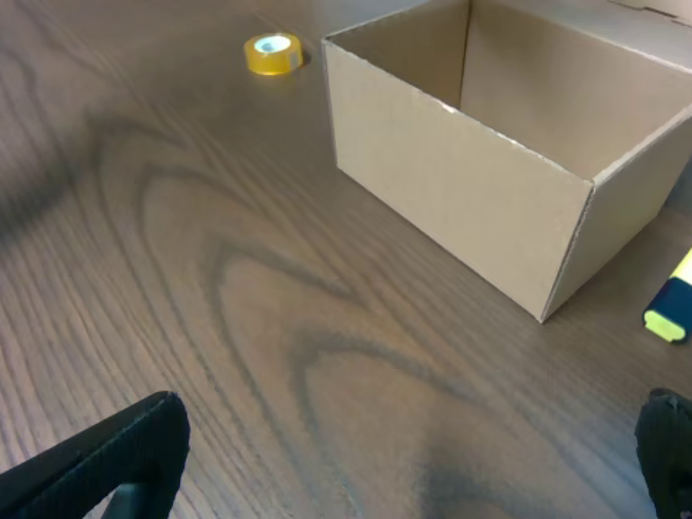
Before grasping the yellow tape roll located at (271, 49), what lateral and vertical alignment move is needed? Reply in plain English. Answer: Shift 134 millimeters left and 67 millimeters up.
I want to know the distance between the gripper fingertips and the yellow highlighter located at (678, 307). Reply in plain English. Answer: 218 millimeters away.
What is the remaining forward travel for the fingers to reach the yellow tape roll located at (271, 49)? Reply in plain English. Answer: About 423 millimeters.
